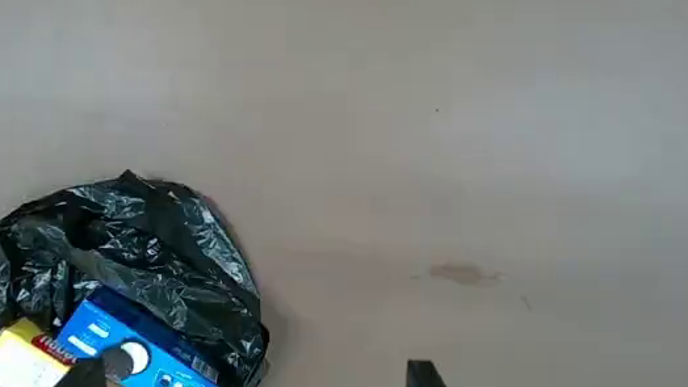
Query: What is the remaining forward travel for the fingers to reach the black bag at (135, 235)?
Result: Estimated 33.7 centimeters.
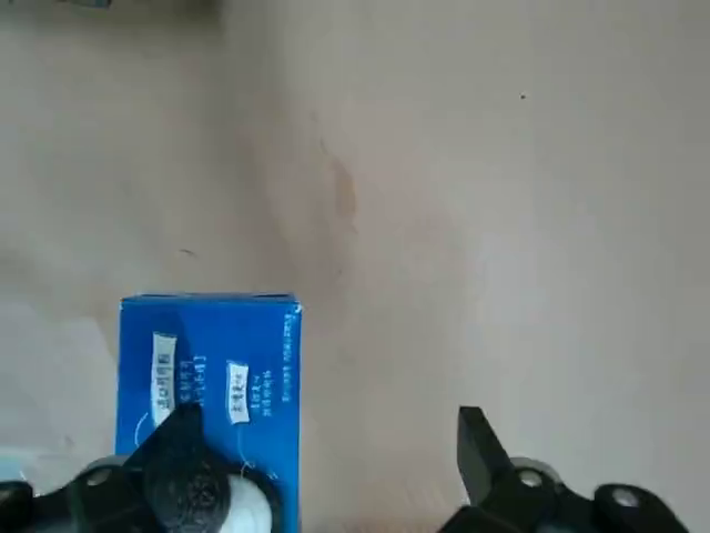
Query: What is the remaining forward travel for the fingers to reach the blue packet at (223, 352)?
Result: Estimated 1.6 centimeters.
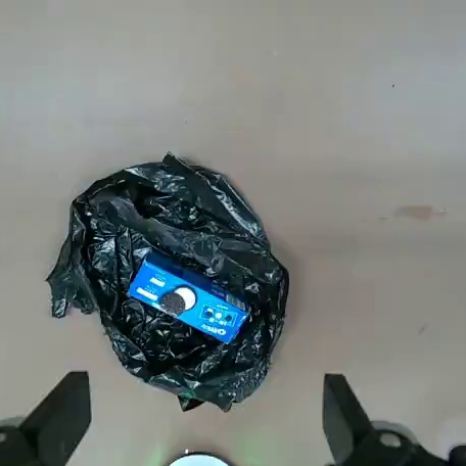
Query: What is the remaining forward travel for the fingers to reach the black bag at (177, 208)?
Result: Estimated 37.6 centimeters.
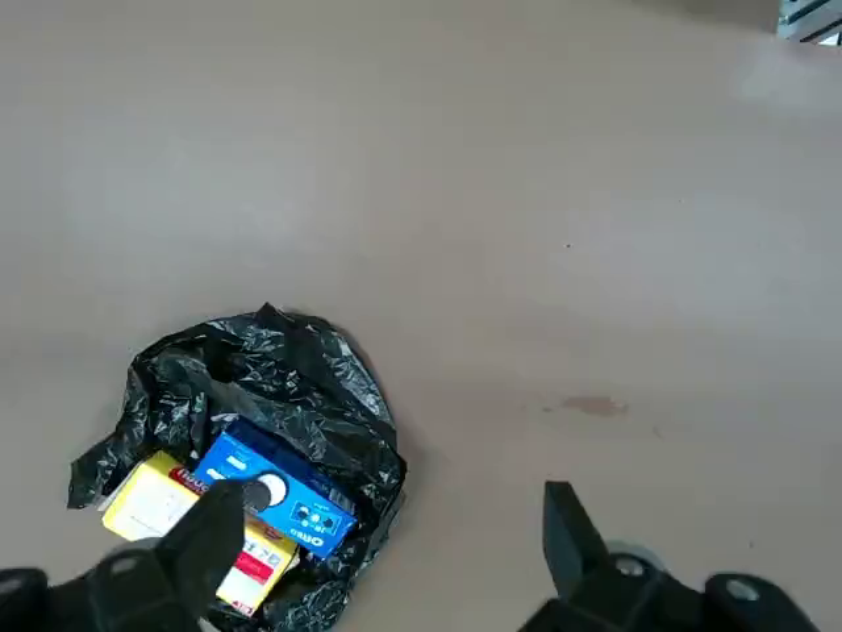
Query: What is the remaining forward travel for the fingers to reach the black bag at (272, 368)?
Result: Estimated 34.3 centimeters.
